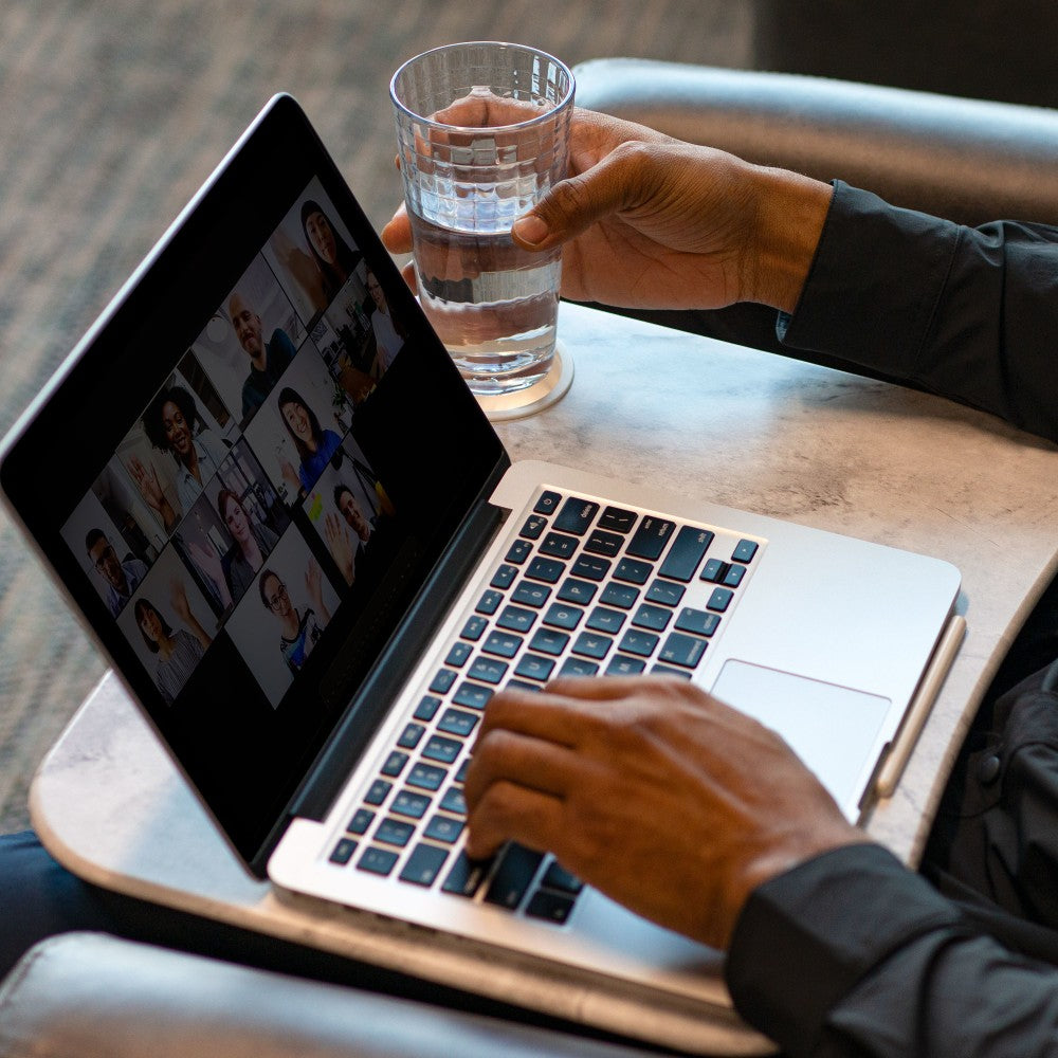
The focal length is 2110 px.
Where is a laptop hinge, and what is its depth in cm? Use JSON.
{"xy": [396, 658], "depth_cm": 95.2}
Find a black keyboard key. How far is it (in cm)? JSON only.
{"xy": [512, 876], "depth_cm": 86.7}
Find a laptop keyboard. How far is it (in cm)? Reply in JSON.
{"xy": [530, 642], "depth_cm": 95.8}
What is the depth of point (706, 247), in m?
1.12
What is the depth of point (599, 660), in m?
0.95
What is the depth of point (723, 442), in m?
1.08
